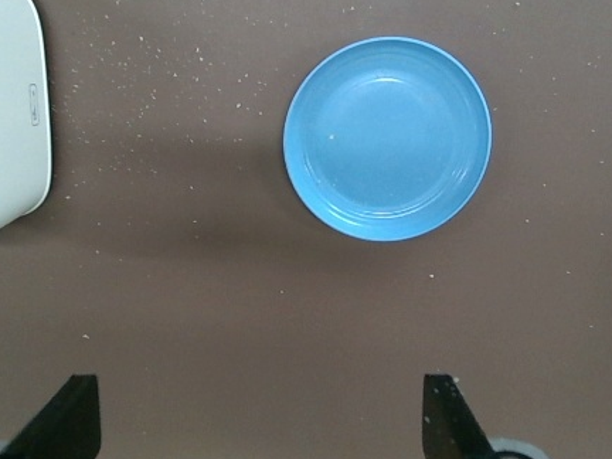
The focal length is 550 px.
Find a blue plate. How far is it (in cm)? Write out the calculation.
Location: (388, 122)
Edges: (284, 138), (490, 138)
Size in the image = 490 − 284 = 206 px
Actual size ≈ 19.7 cm
Depth = focal length × actual size ÷ size in the image = 550 × 19.7 ÷ 206 = 52.6 cm
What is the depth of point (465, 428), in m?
0.12
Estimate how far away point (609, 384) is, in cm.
61.6
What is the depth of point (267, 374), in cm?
61.0
